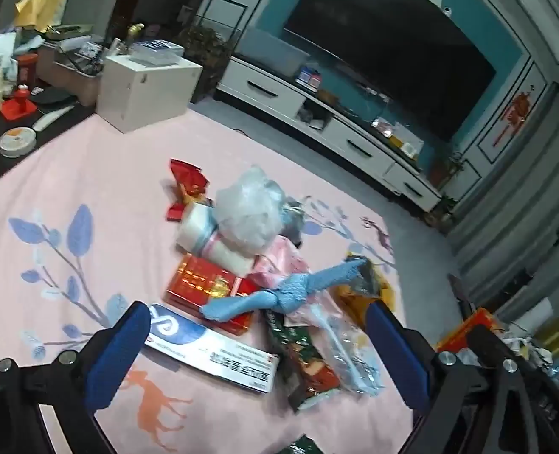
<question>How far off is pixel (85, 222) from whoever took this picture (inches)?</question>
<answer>Around 9.5 inches.</answer>
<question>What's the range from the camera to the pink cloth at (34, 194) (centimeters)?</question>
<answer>21.5 centimeters.</answer>
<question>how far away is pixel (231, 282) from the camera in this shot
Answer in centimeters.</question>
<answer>Around 26.9 centimeters.</answer>
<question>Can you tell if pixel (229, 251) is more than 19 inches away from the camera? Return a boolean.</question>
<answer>false</answer>
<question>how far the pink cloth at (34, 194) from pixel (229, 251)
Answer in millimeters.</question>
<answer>Approximately 266 millimeters.</answer>
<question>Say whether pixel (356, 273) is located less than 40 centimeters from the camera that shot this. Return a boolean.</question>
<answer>true</answer>
